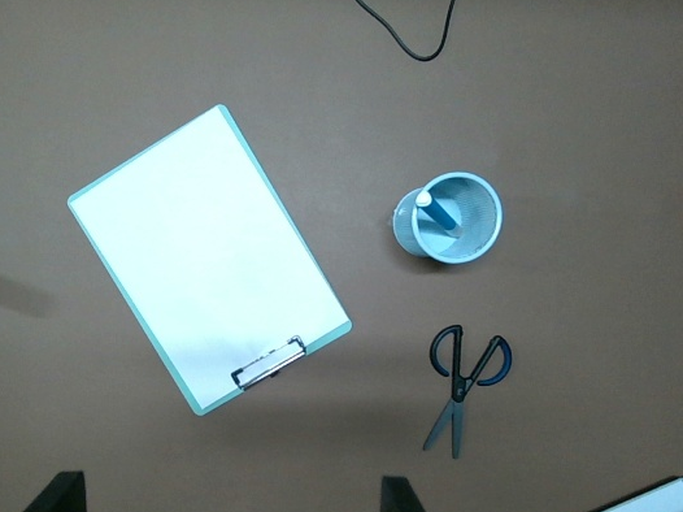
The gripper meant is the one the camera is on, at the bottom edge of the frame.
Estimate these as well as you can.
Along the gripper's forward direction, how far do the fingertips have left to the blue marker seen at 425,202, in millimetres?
Roughly 327 mm ahead of the tips.

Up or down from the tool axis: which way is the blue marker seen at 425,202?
It's up.

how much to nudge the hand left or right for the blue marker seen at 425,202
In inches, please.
Just about 6.3 in right.

